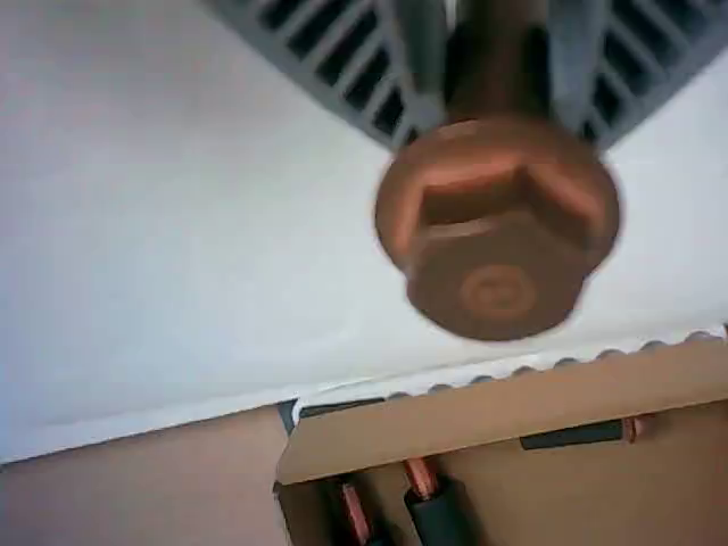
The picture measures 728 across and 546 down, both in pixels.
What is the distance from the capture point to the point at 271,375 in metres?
0.336

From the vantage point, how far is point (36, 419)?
1.028ft

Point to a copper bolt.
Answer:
(497, 233)

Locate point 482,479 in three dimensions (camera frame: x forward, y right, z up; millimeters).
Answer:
(311, 79, -128)

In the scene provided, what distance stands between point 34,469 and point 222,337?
131mm

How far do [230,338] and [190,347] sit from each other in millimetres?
26

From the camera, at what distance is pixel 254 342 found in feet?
1.105

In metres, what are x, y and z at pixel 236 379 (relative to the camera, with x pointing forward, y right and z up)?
(0.335, -0.075, -0.073)

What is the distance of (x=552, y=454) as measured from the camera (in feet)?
1.038

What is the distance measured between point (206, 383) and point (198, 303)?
0.052 m

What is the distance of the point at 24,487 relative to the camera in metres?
0.304

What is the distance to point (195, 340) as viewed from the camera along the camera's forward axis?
337 mm

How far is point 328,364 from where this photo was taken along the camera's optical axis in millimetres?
335

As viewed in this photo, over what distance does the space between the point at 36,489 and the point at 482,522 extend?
264mm

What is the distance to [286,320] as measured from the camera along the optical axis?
33.6cm
